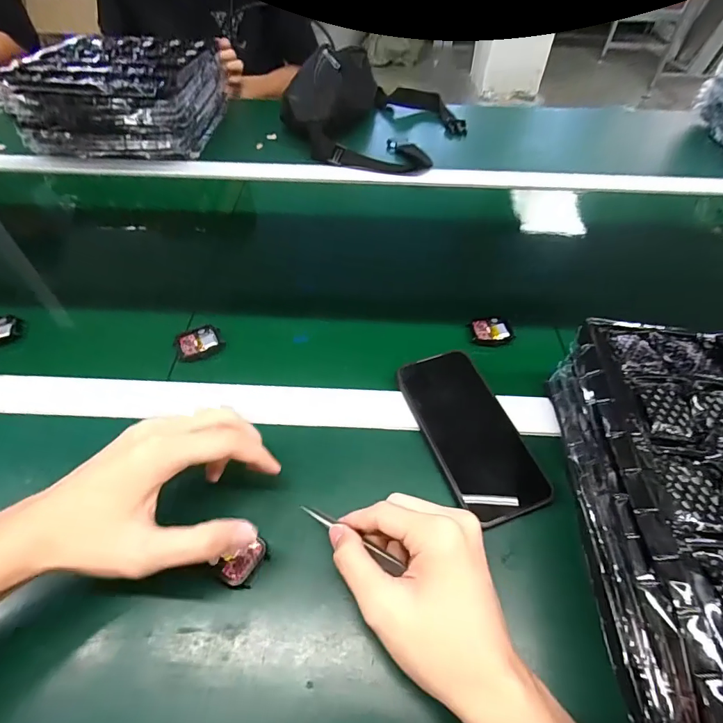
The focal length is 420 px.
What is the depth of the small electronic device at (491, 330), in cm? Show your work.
Edges: (470, 335), (512, 330)
Actual span parallel to the image plane: about 4.7 cm
Span in pixels = sqrt((512 - 470)^2 + (335 - 330)^2) = 42 px
Distance from the camera = focal length * actual span / span in pixels = 420 * 4.7 / 42 = 47.0 cm
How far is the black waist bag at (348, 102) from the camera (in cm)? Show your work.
Edges: (292, 78), (433, 164)
Actual span parallel to the image plane: about 29.3 cm
Span in pixels = sqrt((433 - 292)^2 + (164 - 78)^2) = 165 px
Distance from the camera = focal length * actual span / span in pixels = 420 * 29.3 / 165 = 74.6 cm
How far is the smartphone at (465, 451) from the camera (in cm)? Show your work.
Edges: (432, 357), (514, 518)
Actual span parallel to the image plane: about 16.2 cm
Span in pixels = sqrt((514 - 432)^2 + (518 - 357)^2) = 181 px
Distance from the camera = focal length * actual span / span in pixels = 420 * 16.2 / 181 = 37.6 cm
